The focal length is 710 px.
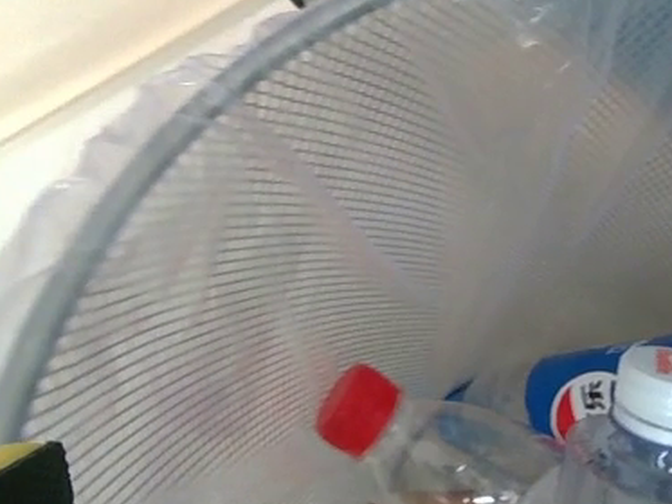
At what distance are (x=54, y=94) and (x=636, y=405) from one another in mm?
529

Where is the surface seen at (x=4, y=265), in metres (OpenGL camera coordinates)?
(-0.063, -0.002, -0.142)

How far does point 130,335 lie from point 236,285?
0.04 metres

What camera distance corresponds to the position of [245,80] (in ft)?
0.55

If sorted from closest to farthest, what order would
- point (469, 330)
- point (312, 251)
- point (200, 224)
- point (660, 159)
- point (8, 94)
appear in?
point (200, 224)
point (312, 251)
point (660, 159)
point (469, 330)
point (8, 94)

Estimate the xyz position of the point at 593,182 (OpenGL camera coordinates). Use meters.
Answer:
(0.096, 0.026, -0.255)

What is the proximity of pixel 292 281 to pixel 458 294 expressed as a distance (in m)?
0.10

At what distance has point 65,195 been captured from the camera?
0.498 feet

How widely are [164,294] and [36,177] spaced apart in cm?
42.9

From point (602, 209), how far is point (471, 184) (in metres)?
0.07

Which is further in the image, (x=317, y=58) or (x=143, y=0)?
(x=143, y=0)

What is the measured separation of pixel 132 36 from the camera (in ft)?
1.92

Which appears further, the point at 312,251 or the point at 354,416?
the point at 354,416

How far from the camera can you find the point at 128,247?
0.16m

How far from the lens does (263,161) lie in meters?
0.18

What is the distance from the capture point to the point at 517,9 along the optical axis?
188mm

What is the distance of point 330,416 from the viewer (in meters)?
0.24

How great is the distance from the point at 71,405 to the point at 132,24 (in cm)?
49.5

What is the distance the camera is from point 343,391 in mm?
248

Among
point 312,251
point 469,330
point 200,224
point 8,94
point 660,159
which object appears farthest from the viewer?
point 8,94

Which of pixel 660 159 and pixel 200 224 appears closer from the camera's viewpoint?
pixel 200 224

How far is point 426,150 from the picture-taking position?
0.22 meters

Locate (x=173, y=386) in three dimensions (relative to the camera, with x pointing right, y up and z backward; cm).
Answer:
(-3.8, -3.2, -17.3)
